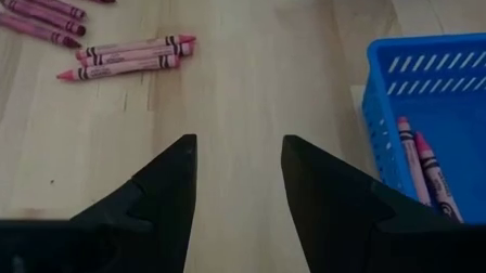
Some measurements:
Direction to move the gripper sideways, toward the maroon crayon near <30, 11>: left.
The sideways direction that takes the gripper away from the magenta crayon near <7, 20> is right.
The vertical direction in the image that takes the gripper toward the magenta crayon near <7, 20> is up.
